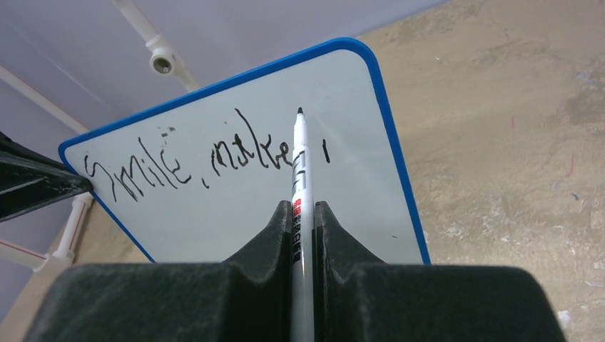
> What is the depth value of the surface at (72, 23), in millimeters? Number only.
680
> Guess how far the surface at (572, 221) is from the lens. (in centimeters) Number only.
25.5
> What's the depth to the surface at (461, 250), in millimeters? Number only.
282
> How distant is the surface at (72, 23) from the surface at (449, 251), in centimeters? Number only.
86.7
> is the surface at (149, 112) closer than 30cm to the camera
Yes.
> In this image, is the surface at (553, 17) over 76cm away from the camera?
No.
